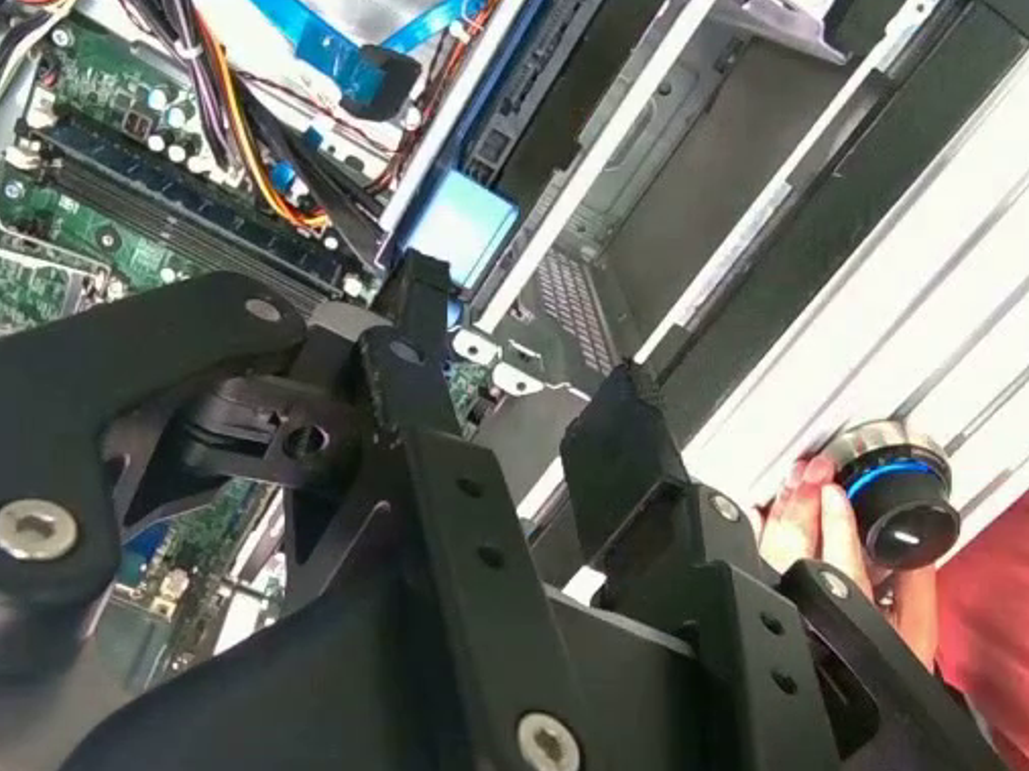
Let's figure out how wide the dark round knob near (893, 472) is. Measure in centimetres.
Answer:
5.4 centimetres
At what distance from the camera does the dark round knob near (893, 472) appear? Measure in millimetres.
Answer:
411 millimetres
